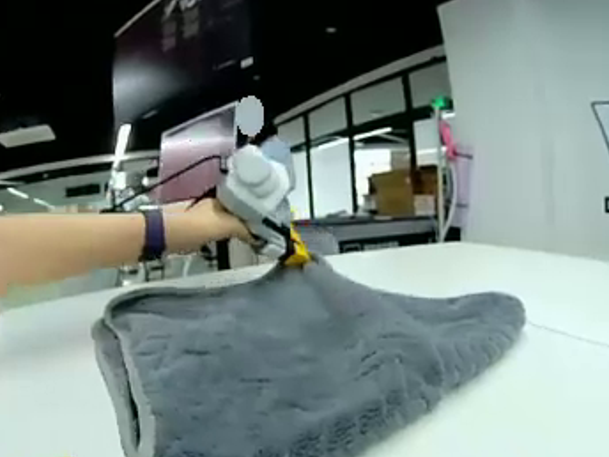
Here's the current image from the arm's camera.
I'd like the distance from the camera to pixel (252, 222). Give it in cm. No need to be exact. Answer in JSON.
Answer:
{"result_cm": 44}
Would you say pixel (238, 4) or the towel at (298, 374) is farther from the camera? Answer in JSON.
Answer:
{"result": "pixel (238, 4)"}
Which one is closer up, pixel (397, 165) or pixel (55, 387)? Answer in JSON.
Answer:
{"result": "pixel (55, 387)"}
Depth to pixel (266, 456), please. Give it in cm. No need to be exact. Answer in JSON.
Answer:
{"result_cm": 12}
Under 500cm from the camera, pixel (427, 84)? Answer in JSON.
Answer:
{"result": true}
Quick one: depth of pixel (393, 128)? Give it in cm. No need to be exact. Answer in JSON.
Answer:
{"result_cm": 402}
Estimate the distance that separates the towel at (298, 374) and pixel (252, 222). Give it in cm. No need to be exact. Answer in JSON.
Answer:
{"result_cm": 26}
